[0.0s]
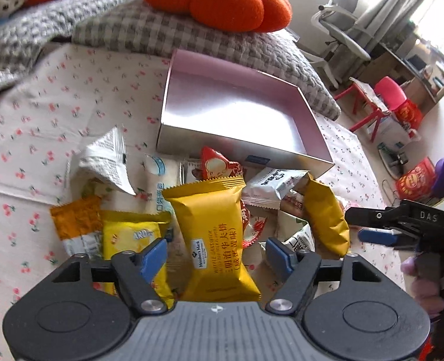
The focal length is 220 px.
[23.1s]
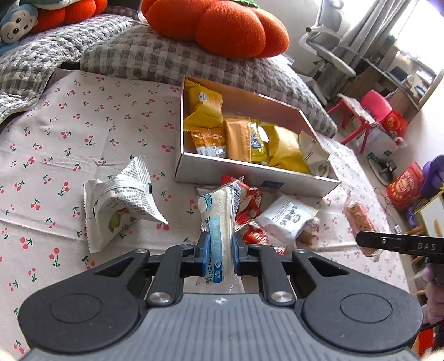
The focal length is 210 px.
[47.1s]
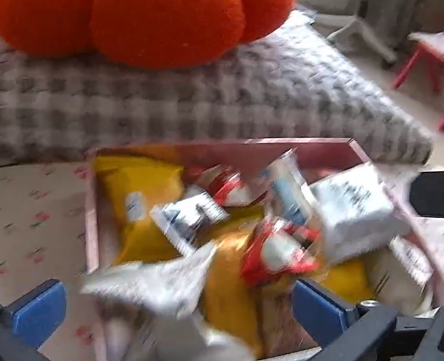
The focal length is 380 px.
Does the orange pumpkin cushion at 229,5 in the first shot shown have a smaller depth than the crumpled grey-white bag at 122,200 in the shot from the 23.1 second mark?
no
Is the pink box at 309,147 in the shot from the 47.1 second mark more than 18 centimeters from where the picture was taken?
yes
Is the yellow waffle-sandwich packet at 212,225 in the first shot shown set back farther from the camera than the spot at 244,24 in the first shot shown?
no
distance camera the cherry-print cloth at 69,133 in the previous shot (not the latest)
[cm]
22.3 centimeters
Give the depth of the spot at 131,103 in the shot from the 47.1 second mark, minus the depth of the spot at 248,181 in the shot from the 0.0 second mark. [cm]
8.7 centimeters
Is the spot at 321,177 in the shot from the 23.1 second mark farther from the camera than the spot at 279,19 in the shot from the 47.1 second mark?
no
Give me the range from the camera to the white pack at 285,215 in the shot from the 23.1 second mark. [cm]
23.5 centimeters
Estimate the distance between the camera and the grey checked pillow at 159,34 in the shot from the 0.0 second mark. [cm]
32.8 centimeters
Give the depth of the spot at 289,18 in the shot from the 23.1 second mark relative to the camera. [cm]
150.0 centimeters
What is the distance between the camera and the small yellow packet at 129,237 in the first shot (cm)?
16.2 centimeters
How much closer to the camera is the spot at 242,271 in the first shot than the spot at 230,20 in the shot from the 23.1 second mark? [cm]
11.3 centimeters
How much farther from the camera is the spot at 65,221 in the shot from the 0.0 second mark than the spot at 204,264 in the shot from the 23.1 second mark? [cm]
6.1 centimeters
